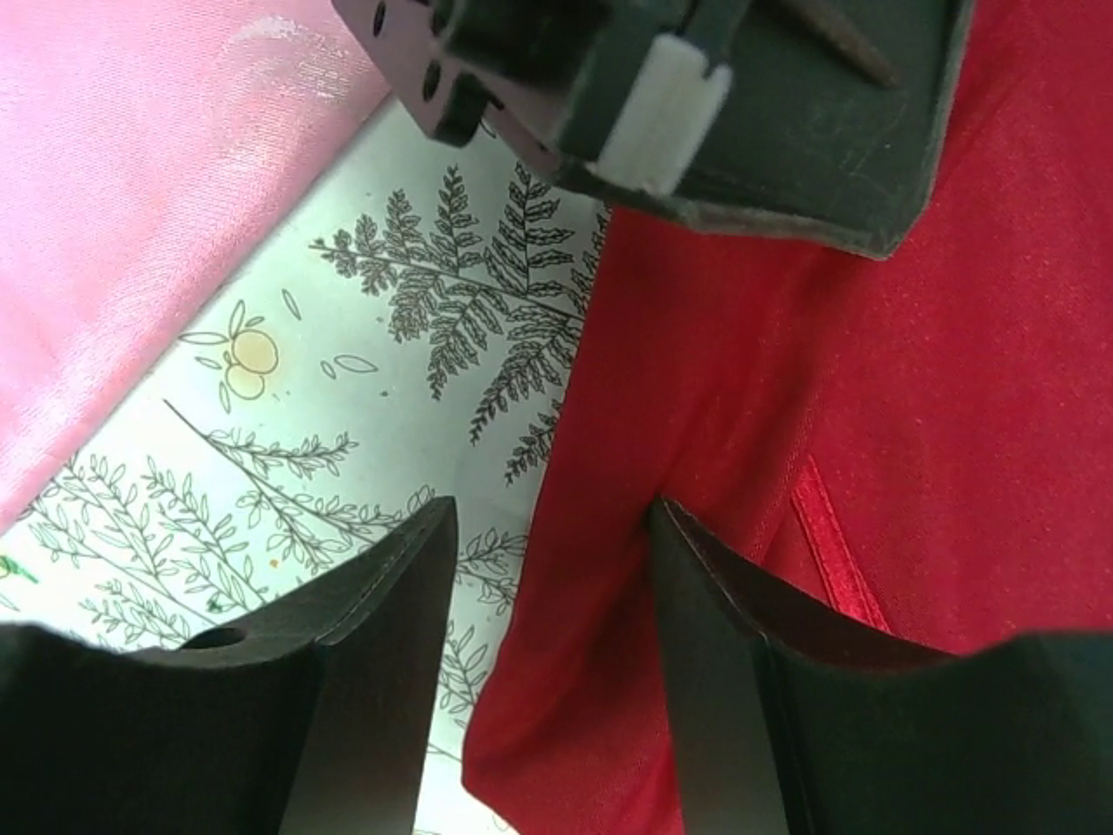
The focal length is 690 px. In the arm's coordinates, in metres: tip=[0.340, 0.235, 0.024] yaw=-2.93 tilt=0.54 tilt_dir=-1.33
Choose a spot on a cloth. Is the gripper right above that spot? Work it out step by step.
Cloth: pixel (891, 430)
Going straight down, the gripper lands at: (551, 505)
Gap right in the picture ≈ 0.075 m
Gap up in the picture ≈ 0.017 m
Picture right, in the arm's axes = (cos(yaw), sin(yaw)) = (cos(-2.93), sin(-2.93)) = (-0.978, -0.210)
Picture up, in the arm's axes = (-sin(yaw), cos(yaw)) = (0.210, -0.978)
Move = gap right × picture right + gap up × picture up = 0.075 × (-0.978, -0.210) + 0.017 × (0.210, -0.978) = (-0.070, -0.032) m
Target = tip + move = (0.340, 0.235) + (-0.070, -0.032) = (0.270, 0.203) m
Distance to move = √((-0.070)² + (-0.032)²) = 0.077 m
Lined up (within 0.02 m)? 0.077 ≥ 0.02, so no
